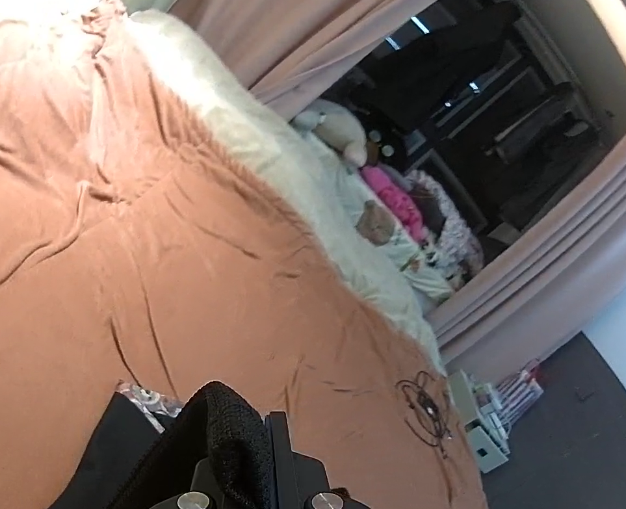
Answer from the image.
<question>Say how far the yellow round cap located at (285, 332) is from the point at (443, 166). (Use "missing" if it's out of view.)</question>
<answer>missing</answer>
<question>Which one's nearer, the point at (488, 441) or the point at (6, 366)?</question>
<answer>The point at (6, 366) is closer to the camera.</answer>
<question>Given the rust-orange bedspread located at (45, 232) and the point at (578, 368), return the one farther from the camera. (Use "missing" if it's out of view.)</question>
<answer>The point at (578, 368) is further.</answer>
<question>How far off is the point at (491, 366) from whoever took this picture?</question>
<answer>6.1 feet.</answer>
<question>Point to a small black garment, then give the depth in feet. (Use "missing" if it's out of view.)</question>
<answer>(116, 453), 0.9 feet</answer>
